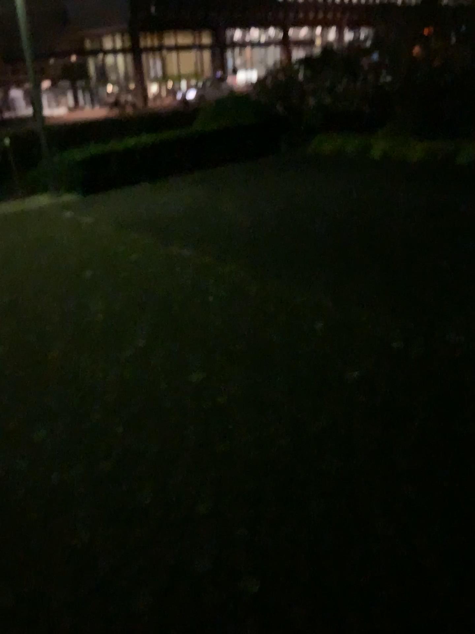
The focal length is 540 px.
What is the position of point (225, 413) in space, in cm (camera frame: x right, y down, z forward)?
(-6, 54, 282)

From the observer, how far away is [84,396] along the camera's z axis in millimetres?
3051

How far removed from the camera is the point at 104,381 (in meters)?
3.18

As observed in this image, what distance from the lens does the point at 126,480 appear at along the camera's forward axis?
2.42 m

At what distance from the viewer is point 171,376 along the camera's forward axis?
10.4ft

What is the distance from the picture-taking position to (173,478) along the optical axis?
7.92ft

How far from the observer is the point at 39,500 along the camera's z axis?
2342 millimetres

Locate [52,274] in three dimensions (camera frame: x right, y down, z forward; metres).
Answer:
(-1.71, -0.33, 4.98)

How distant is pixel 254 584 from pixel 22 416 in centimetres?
165

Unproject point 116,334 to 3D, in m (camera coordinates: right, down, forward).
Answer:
(-0.83, 0.17, 3.72)

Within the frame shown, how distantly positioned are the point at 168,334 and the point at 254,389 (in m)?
0.92

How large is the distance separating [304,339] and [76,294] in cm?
204

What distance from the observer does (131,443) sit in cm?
265

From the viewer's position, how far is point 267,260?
4.90 m

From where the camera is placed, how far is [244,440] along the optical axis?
2.61 meters
